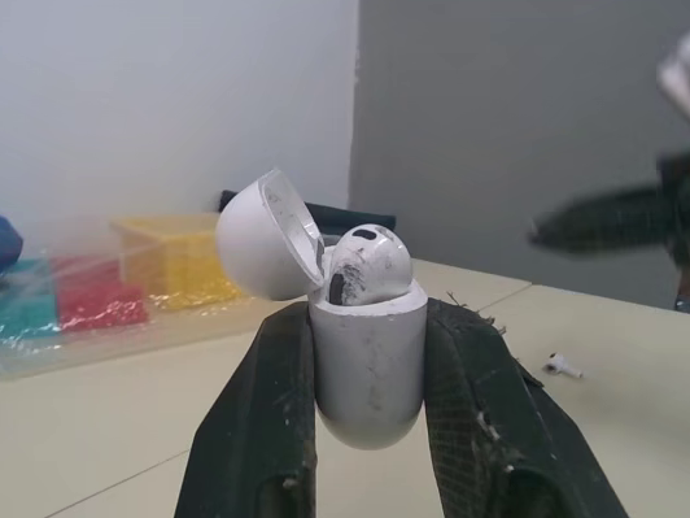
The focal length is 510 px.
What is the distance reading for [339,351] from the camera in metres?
0.081

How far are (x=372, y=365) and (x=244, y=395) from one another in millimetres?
22

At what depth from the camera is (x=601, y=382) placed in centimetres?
37.9

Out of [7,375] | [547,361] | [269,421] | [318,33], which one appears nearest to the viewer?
[269,421]

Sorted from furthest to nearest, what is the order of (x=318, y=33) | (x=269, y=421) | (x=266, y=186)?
(x=318, y=33)
(x=266, y=186)
(x=269, y=421)

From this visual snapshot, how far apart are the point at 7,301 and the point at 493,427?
0.451 metres

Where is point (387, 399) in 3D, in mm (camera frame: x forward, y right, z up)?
(82, 7, -23)

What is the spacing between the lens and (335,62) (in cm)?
93.5

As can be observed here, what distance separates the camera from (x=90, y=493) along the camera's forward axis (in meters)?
0.226

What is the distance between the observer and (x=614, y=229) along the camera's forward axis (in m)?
0.259

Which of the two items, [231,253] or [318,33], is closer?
[231,253]

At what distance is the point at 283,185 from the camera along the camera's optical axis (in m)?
0.089

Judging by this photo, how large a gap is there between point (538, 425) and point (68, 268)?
0.515 m

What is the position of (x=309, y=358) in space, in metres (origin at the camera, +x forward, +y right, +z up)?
(0.076, -0.005, -0.015)

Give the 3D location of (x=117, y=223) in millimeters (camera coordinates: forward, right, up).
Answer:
(584, -267, 41)

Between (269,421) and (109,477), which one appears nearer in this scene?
(269,421)

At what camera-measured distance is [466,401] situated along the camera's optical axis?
6.6 centimetres

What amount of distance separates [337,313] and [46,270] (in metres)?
0.490

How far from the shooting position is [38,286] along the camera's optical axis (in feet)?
1.423

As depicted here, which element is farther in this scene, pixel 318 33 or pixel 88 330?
pixel 318 33

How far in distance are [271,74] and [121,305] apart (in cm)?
52.0

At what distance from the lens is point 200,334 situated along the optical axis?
1.411 ft

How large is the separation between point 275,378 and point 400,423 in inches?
1.04
